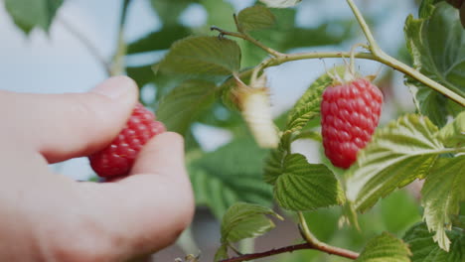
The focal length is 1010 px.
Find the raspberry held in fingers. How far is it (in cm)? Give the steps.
Location: (126, 144)
Opposite edges: (98, 175), (153, 114)
Apparent span = sqrt((153 - 98)**2 + (175 - 114)**2) = 82 px
Actual span ~ 2.3 cm
Depth = focal length * actual span / apparent span = 1010 * 2.3 / 82 = 28.3 cm
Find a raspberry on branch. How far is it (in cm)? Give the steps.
Location: (349, 119)
Opposite edges: (336, 166), (361, 78)
Apparent span = sqrt((361 - 336)**2 + (166 - 78)**2) = 91 px
Actual span ~ 2.6 cm
Depth = focal length * actual span / apparent span = 1010 * 2.6 / 91 = 28.9 cm
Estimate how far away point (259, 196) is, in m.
0.43
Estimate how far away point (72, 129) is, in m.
0.26
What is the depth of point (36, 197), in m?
0.25
